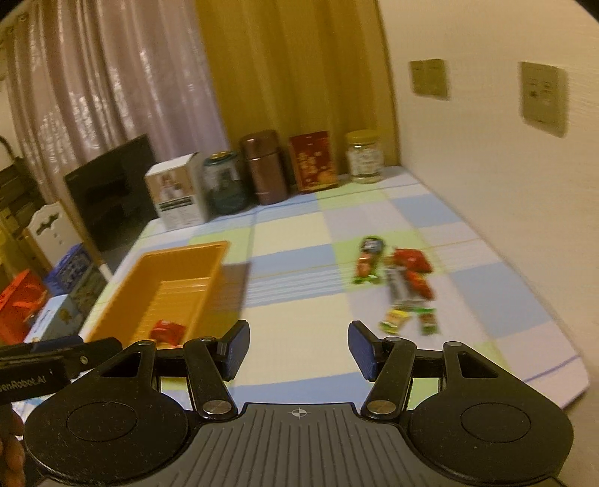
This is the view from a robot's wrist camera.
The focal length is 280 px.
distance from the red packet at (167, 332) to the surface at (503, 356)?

From the red packet at (167, 332) to the surface at (503, 356) it is 484 millimeters.

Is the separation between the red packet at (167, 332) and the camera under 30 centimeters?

no

